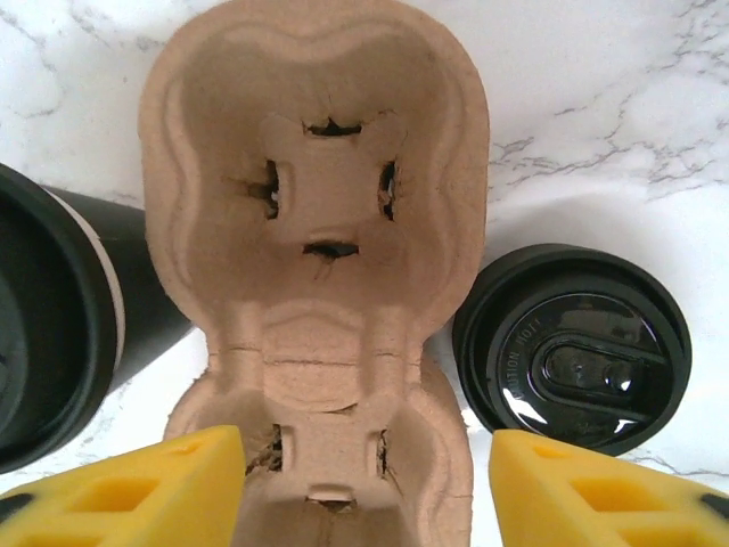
What's the camera depth reading for the surface at (x=256, y=311)?
a) 0.15 m
b) 0.29 m
a)
Please tell me the depth of the surface at (x=531, y=71) as seen from the camera.
a) 0.33 m
b) 0.12 m
c) 0.20 m
c)
Camera distance of the surface at (x=234, y=64)?
a) 0.14 m
b) 0.67 m
c) 0.31 m
d) 0.06 m
a)
Is the surface at (x=251, y=98) at less than 0.2 m from the camera?
a) Yes
b) No
a)
Depth check: which is nearer the camera, the surface at (x=706, y=268) or the surface at (x=256, y=336)?
a) the surface at (x=256, y=336)
b) the surface at (x=706, y=268)
a)
Checking: how far is the surface at (x=541, y=171) from my camera right now?
a) 0.21 m
b) 0.30 m
c) 0.14 m
a)
